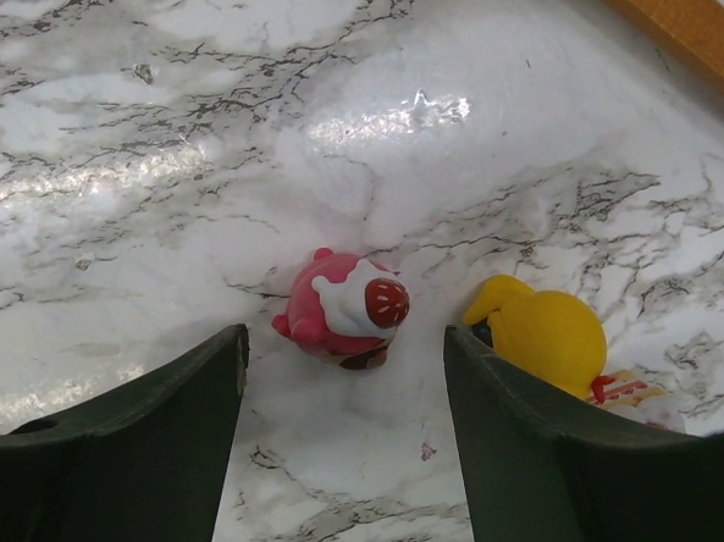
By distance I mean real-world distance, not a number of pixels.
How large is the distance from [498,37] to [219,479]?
18.0 centimetres

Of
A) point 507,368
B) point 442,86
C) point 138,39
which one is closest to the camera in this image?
point 507,368

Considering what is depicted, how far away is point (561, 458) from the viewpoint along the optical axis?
6.1 cm

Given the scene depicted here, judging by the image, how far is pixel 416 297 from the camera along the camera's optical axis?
0.194 metres

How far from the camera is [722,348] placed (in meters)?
0.226

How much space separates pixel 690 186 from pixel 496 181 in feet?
0.302

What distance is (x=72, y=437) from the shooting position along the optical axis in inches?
2.65

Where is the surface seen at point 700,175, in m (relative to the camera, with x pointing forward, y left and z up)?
(0.208, -0.149, 0.042)

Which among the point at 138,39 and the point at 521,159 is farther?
the point at 521,159

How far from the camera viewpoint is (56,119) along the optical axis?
16.2cm

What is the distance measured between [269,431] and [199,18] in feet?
0.509

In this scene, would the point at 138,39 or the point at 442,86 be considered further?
the point at 442,86

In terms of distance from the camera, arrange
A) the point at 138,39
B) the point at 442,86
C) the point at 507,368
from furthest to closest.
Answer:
1. the point at 442,86
2. the point at 138,39
3. the point at 507,368

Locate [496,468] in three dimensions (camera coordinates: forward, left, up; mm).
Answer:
(90, -26, -38)

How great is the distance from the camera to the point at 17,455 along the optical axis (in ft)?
0.175

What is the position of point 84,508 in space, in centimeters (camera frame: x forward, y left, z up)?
(6.4, 3.8, -3.3)

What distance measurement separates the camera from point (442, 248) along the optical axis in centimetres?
19.3

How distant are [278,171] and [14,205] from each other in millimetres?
91

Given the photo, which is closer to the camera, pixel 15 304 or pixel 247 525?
pixel 15 304

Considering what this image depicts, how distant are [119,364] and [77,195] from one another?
2.47 inches

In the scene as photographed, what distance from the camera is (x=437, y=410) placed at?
204 mm

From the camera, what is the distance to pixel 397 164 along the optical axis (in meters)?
0.184

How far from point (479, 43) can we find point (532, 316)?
0.346ft
